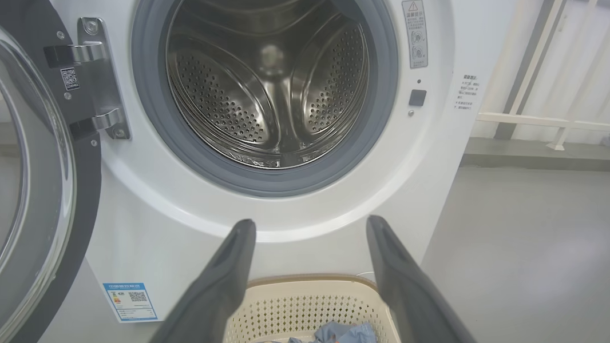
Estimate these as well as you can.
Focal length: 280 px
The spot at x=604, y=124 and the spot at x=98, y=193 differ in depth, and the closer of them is the spot at x=98, y=193.
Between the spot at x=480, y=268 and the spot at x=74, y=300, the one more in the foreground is the spot at x=74, y=300.
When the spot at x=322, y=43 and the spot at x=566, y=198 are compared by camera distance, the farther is the spot at x=566, y=198.
